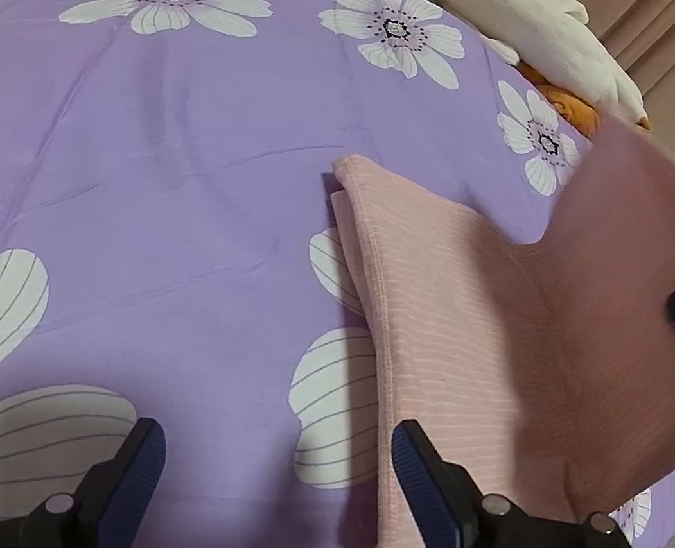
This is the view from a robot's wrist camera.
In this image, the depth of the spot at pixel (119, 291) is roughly 6.1 in.
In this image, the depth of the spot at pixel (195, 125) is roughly 9.3 in.
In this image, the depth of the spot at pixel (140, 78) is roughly 9.3 in.
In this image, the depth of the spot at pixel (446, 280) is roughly 9.4 in.
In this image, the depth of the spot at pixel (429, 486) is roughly 3.3 in.
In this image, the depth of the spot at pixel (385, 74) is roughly 17.1 in.
